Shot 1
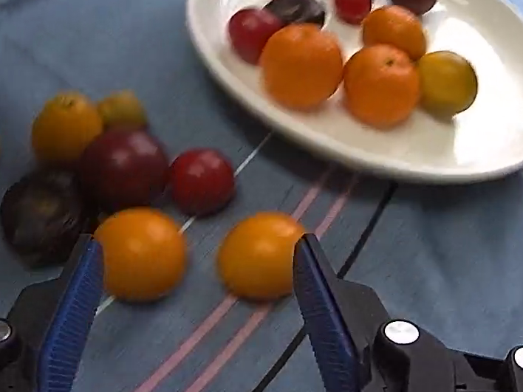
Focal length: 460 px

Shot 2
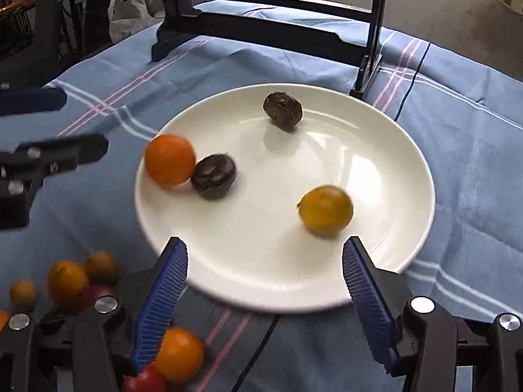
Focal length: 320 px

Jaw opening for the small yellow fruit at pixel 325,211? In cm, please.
roughly 4 centimetres
